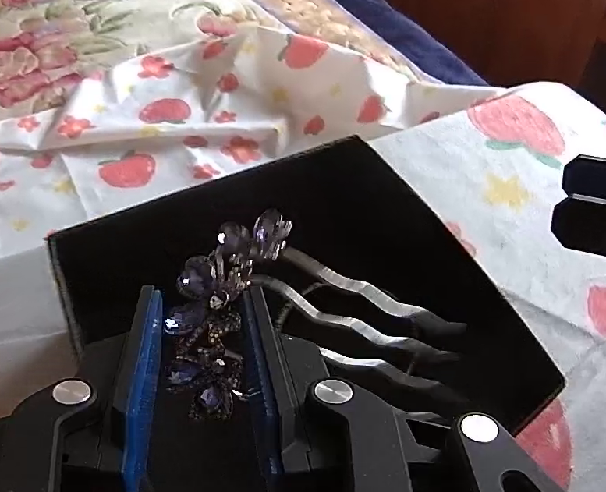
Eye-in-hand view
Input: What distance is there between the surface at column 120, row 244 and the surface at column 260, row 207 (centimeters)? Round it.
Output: 5
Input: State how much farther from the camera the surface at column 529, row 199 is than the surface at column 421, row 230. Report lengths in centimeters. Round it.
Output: 9
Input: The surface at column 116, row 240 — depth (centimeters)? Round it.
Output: 15
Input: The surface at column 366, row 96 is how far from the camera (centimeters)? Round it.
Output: 62
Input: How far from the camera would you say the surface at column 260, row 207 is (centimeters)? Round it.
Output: 18
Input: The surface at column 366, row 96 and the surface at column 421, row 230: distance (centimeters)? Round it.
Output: 48
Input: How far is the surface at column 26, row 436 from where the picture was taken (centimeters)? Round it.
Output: 6
